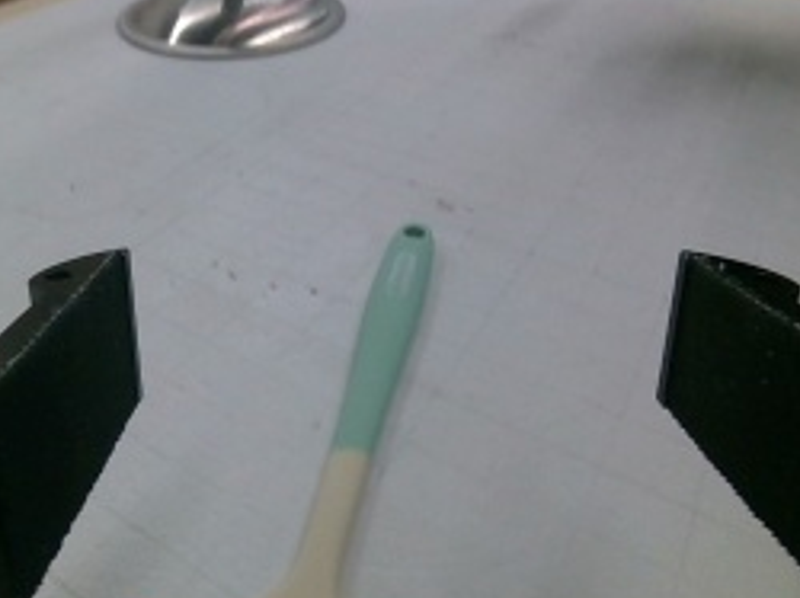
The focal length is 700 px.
### The mint-green handle less wide than 3.4 centimetres?
yes

### Tell me the distance from the viewpoint to the mint-green handle. A rough figure will do. Don't use digits.
twenty-three centimetres

